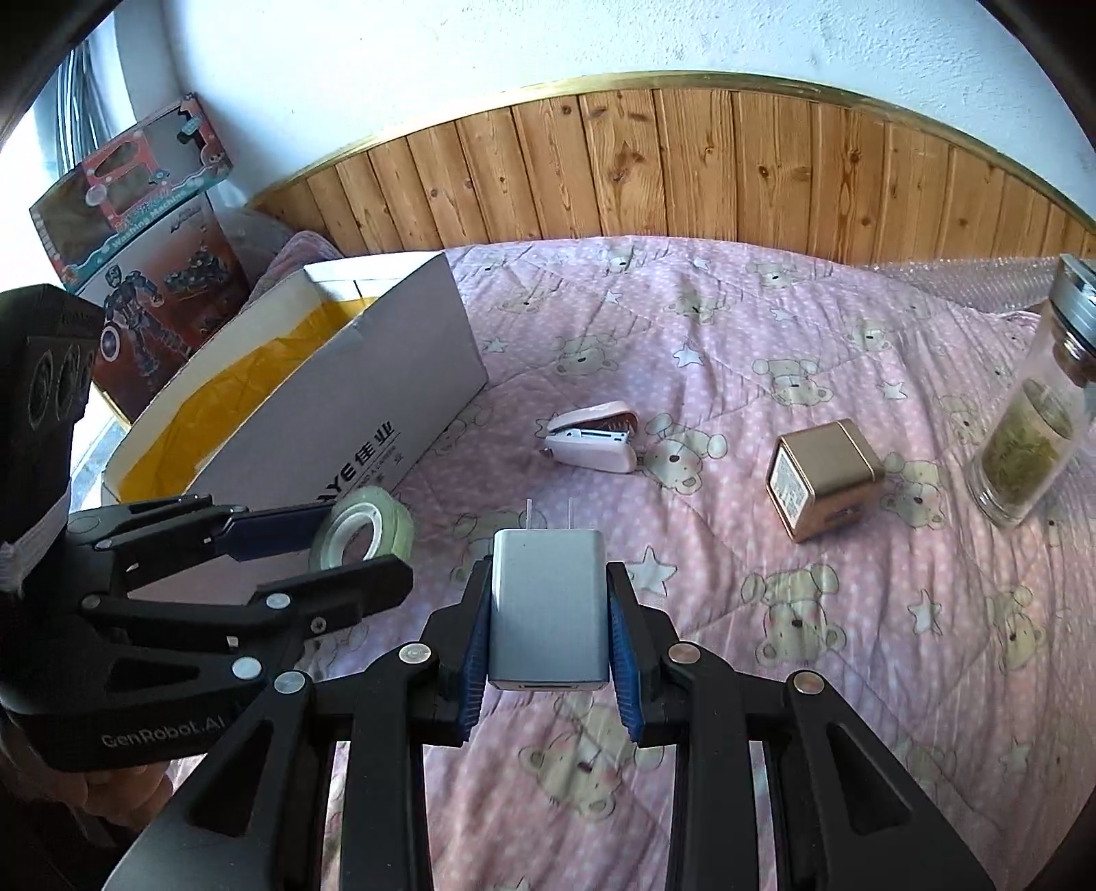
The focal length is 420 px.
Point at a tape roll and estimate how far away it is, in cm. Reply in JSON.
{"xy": [370, 506], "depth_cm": 14.7}
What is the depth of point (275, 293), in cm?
33.9
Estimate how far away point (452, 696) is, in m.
0.071
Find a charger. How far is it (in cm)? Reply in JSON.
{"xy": [549, 598], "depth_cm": 10.2}
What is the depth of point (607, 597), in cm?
10.4
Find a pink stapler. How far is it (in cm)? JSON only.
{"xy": [588, 437], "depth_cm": 26.0}
